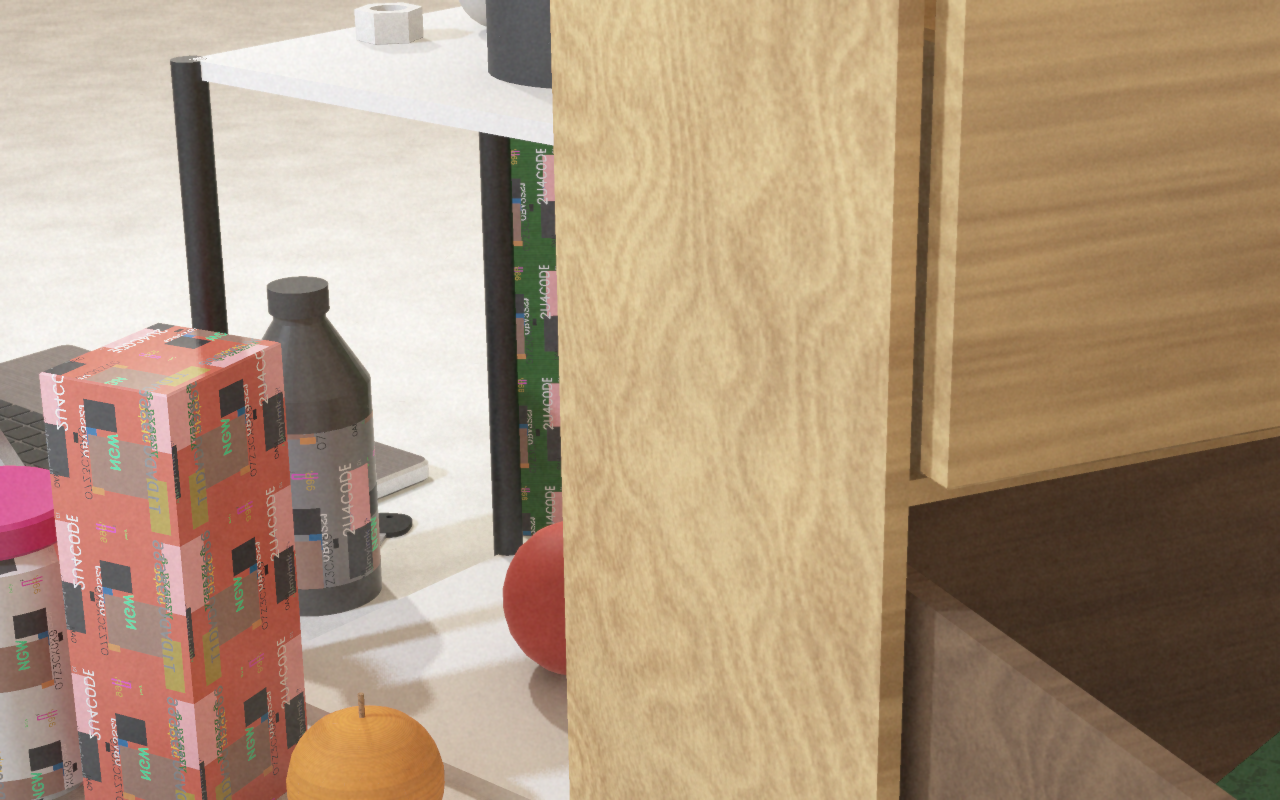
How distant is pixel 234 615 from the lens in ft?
2.900

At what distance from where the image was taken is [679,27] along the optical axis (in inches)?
23.02

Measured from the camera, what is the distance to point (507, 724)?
3.200 ft

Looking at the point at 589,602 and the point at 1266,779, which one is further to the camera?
the point at 589,602

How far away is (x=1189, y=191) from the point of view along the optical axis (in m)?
0.513

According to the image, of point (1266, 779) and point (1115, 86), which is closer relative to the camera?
point (1115, 86)

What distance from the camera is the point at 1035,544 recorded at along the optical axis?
2.052 feet

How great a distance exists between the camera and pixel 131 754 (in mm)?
894

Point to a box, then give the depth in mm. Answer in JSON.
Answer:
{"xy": [178, 564], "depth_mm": 849}

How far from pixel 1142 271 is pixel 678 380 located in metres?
0.151

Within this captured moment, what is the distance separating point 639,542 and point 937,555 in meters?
0.098

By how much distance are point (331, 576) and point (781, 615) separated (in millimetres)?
552

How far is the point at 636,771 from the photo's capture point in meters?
0.696

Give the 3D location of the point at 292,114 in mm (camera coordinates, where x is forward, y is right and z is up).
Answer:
(2218, -349, 287)

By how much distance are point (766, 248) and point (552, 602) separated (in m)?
0.450

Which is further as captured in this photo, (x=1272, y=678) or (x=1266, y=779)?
(x=1272, y=678)

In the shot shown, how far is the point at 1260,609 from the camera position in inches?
26.35

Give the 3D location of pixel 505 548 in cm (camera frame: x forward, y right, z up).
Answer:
(114.9, -7.0, -7.7)
